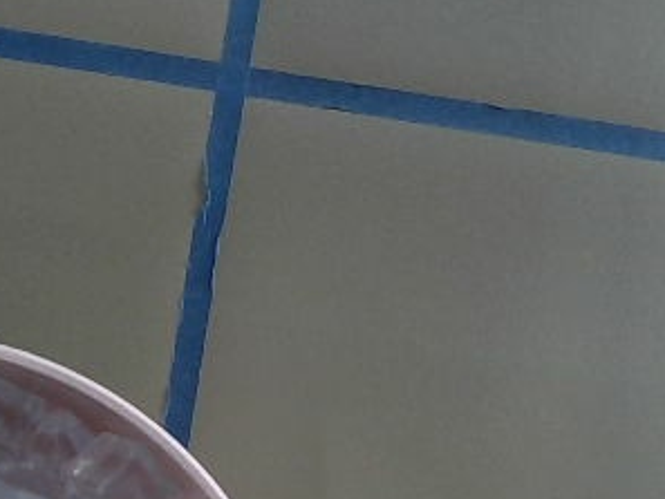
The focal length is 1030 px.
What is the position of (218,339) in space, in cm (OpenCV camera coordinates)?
(-3.9, 3.0, 34.6)

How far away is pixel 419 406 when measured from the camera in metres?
0.349

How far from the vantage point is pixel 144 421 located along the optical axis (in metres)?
0.248

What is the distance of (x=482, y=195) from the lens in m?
0.357

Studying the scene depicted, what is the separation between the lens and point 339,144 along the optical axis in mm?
355

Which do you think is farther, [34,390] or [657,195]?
[657,195]

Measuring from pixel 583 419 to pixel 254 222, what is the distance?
130 mm

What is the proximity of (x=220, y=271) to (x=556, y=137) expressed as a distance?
123 millimetres

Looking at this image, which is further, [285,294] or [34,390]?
[285,294]

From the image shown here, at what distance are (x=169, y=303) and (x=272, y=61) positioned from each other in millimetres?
89

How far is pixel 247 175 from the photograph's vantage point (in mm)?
352

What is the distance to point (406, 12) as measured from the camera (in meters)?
0.360

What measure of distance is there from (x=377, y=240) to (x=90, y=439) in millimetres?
119

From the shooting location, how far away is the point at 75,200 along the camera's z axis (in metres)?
0.348

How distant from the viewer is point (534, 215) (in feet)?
1.171

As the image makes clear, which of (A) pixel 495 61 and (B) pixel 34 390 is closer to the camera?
(B) pixel 34 390

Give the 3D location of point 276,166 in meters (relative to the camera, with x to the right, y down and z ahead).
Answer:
(-0.019, -0.028, 0.353)

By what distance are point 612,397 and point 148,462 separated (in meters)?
0.161

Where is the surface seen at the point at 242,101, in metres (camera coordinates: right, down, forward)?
(-0.030, -0.050, 0.354)

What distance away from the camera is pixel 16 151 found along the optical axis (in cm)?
34.8

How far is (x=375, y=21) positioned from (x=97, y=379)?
0.153 m
